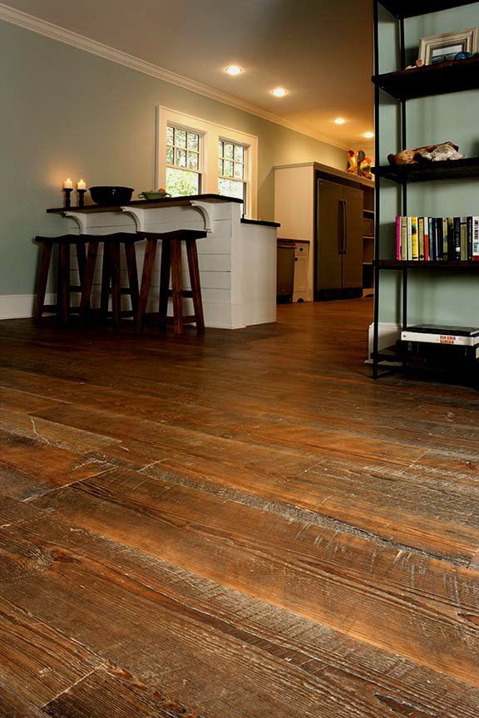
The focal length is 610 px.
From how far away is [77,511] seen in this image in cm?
117

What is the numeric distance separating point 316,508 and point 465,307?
6.36 ft

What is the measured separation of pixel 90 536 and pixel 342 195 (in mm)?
8928

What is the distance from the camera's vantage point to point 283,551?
3.32 ft

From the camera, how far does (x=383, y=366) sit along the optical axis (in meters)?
2.96

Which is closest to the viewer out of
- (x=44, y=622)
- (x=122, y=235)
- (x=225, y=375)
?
(x=44, y=622)

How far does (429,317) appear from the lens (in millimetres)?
2934

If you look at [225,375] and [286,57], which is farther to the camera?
[286,57]

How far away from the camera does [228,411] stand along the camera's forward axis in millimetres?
2016

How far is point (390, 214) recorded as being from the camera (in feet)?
9.78

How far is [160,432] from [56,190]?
4619mm

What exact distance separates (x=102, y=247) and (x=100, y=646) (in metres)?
5.13

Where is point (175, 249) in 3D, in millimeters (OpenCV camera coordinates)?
(-438, -753, 4227)

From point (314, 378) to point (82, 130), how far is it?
4.37 m

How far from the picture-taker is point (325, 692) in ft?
2.20

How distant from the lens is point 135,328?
449 centimetres

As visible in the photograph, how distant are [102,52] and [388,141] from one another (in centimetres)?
412

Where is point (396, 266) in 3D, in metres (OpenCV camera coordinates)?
(0.67, -0.39, 2.61)

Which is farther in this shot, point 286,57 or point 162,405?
point 286,57

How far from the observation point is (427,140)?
285 cm

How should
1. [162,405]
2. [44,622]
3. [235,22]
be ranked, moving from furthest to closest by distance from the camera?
[235,22]
[162,405]
[44,622]

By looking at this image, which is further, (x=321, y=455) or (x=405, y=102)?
(x=405, y=102)

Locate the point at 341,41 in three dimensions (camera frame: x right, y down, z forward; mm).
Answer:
(963, -3008, 5805)
